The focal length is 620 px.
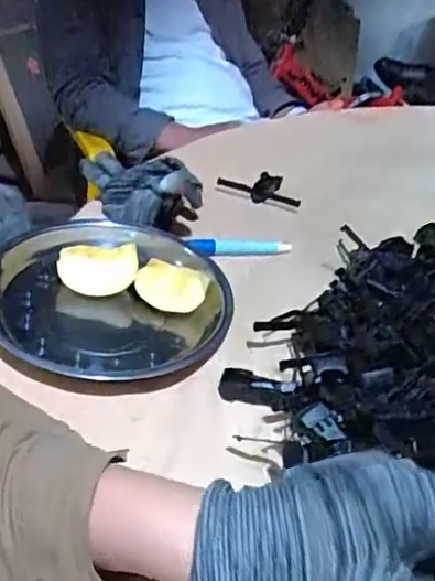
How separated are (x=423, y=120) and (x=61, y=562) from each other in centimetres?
76.7

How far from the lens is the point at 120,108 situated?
1.305 m

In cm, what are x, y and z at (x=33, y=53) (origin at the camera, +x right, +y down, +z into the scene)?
(-59.7, -74.5, 201.8)

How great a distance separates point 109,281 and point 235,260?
5.11 inches

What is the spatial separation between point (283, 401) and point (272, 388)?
0.038 ft

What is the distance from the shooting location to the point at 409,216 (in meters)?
0.747

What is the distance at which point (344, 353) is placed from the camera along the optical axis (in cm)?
40.2

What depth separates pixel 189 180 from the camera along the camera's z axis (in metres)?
0.535

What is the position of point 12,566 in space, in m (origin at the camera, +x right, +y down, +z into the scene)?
(-0.091, 0.123, 0.255)

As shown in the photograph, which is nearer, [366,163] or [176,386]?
[176,386]

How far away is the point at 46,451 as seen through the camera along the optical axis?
27.6 cm

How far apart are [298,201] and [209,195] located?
8.8cm

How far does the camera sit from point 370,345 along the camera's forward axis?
40.4 cm

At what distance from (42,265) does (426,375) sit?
11.57 inches

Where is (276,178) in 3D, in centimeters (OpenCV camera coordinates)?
(5.6, -11.2, 68.9)

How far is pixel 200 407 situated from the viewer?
419 millimetres

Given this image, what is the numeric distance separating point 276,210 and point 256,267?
0.098 meters

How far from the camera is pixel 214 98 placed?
4.529 ft

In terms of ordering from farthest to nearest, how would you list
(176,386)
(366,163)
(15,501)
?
1. (366,163)
2. (176,386)
3. (15,501)

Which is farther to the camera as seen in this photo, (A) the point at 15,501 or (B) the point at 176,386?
(B) the point at 176,386

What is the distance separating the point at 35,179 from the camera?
2646 millimetres

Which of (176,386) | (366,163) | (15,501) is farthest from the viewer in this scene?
(366,163)
